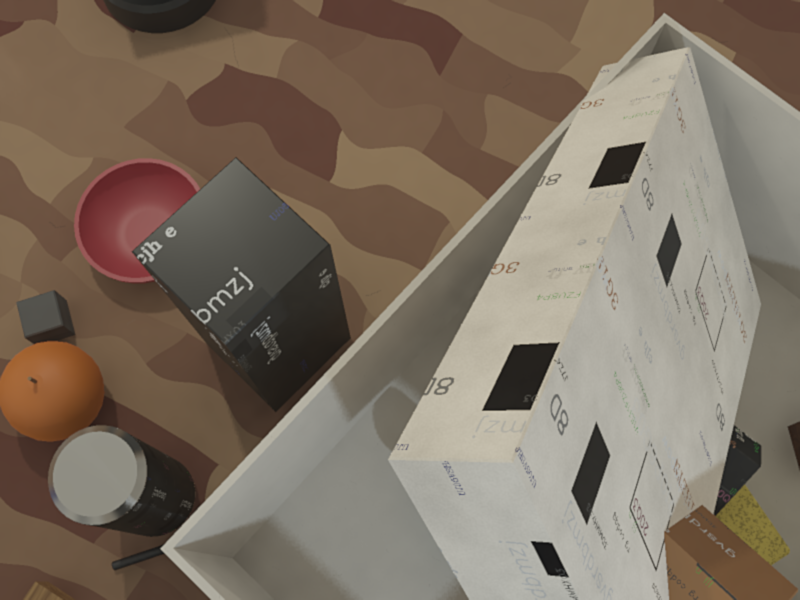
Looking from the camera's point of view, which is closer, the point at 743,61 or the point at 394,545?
the point at 394,545

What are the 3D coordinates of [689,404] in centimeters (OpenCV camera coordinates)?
(14.7, 5.3, 49.0)

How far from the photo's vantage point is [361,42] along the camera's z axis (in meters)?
0.740

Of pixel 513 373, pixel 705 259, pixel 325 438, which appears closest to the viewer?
pixel 513 373

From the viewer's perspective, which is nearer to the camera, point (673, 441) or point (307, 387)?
point (673, 441)

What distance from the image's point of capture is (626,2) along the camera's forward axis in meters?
0.749

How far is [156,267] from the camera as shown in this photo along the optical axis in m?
0.485

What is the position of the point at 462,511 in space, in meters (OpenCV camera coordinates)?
(0.023, 0.079, 0.358)

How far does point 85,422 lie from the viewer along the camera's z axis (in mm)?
625

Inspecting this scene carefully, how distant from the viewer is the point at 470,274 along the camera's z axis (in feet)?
2.001

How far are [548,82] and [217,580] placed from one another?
439 millimetres

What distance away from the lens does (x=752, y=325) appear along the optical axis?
0.606 metres

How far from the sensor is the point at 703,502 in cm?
49.7

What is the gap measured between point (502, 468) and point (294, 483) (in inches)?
12.38

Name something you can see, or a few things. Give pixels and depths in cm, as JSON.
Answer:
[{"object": "block", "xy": [45, 318], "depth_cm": 65.1}, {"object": "can", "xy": [120, 483], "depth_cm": 51.3}]

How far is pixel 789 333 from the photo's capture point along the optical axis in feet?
2.197

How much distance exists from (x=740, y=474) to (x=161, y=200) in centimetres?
43.2

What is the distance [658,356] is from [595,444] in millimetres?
88
